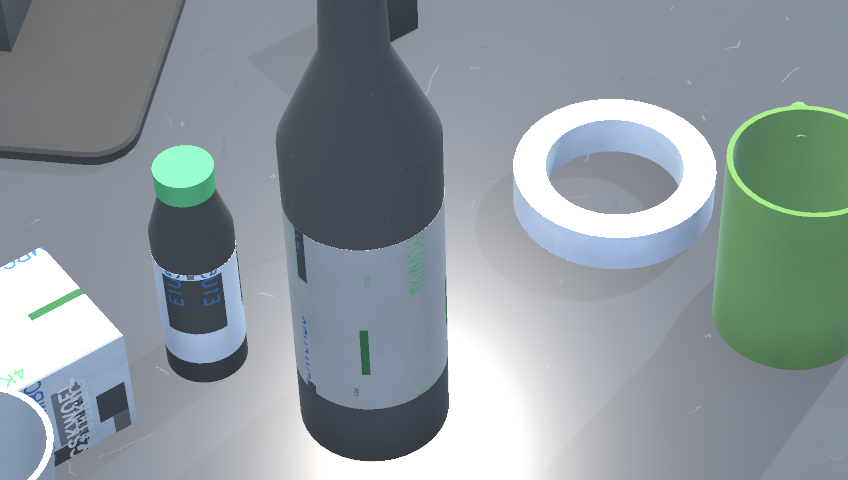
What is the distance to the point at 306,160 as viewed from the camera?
1.012 metres

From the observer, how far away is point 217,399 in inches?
46.13

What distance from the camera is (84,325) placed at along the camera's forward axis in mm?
1121

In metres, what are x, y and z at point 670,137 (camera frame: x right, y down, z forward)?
(0.137, -0.057, 1.268)

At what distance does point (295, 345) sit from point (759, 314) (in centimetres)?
23.6

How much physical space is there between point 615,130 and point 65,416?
1.177ft

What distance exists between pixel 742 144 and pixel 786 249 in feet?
0.211

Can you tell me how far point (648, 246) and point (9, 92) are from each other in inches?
15.25

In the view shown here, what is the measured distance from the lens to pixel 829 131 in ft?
3.804

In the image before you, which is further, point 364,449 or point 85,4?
point 85,4

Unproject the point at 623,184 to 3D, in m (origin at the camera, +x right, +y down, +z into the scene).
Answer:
(0.112, -0.031, 1.277)

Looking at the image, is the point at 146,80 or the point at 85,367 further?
the point at 146,80

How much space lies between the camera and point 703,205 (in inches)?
48.48

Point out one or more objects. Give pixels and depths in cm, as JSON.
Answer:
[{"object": "mug", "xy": [782, 249], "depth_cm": 111.8}, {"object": "bottle", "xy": [196, 268], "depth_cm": 112.1}]

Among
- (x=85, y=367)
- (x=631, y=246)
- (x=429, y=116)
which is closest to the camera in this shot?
(x=429, y=116)

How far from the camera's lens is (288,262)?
1077mm

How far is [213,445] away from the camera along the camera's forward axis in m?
1.150

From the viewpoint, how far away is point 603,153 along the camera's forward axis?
1.296m
